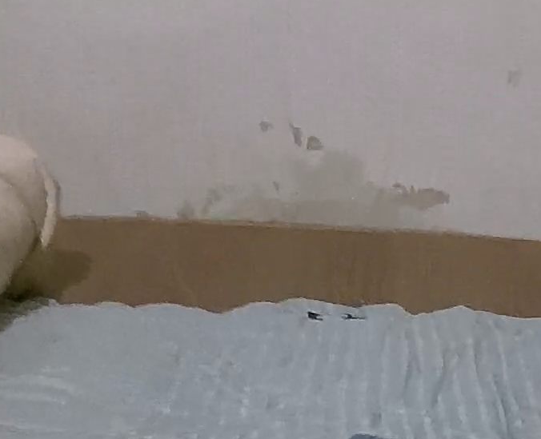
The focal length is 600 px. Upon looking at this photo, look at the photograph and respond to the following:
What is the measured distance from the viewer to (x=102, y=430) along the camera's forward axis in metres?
0.49

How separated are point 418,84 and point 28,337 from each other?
1.08m

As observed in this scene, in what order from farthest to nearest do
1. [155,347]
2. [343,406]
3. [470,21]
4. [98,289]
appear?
[470,21] > [98,289] > [155,347] > [343,406]

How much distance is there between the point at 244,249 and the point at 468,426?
826 mm

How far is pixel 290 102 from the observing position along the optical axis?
4.881ft

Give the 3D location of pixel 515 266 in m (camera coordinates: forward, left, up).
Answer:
(1.133, -0.497, -0.088)

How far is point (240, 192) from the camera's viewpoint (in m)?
1.55

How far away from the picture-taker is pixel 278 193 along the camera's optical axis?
152.6 centimetres

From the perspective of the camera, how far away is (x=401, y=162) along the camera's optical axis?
145.3 cm

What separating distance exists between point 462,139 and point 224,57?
64.2 centimetres

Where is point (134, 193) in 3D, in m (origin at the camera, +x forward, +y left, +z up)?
(1.611, 0.378, 0.080)

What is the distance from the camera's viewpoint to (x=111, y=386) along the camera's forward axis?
0.57m

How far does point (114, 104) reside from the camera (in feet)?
5.18

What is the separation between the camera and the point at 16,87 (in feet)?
5.38

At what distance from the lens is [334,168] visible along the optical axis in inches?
58.69

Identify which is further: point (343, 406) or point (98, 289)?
point (98, 289)

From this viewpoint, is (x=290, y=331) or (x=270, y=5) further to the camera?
(x=270, y=5)

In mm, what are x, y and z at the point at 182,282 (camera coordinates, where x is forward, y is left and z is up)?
(1032, 155, -106)

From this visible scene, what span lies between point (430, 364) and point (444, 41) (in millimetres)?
1026

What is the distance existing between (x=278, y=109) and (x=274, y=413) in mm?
1084

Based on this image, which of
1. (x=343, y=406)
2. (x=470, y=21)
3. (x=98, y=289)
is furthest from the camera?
(x=470, y=21)

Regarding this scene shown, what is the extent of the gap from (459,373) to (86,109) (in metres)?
1.35
